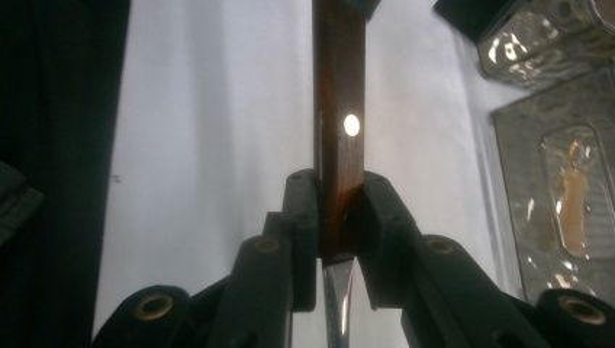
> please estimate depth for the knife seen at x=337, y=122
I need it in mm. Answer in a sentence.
The knife seen at x=337, y=122 sits 77 mm from the camera.
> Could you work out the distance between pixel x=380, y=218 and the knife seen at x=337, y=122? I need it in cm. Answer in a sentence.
The actual distance between pixel x=380, y=218 and the knife seen at x=337, y=122 is close to 2.5 cm.
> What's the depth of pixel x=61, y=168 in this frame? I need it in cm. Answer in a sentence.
Relative to the camera, pixel x=61, y=168 sits at a depth of 16.1 cm.
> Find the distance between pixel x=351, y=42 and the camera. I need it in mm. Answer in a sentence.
Pixel x=351, y=42 is at a depth of 75 mm.
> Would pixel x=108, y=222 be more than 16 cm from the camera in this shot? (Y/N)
N.
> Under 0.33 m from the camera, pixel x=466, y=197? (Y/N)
Y.
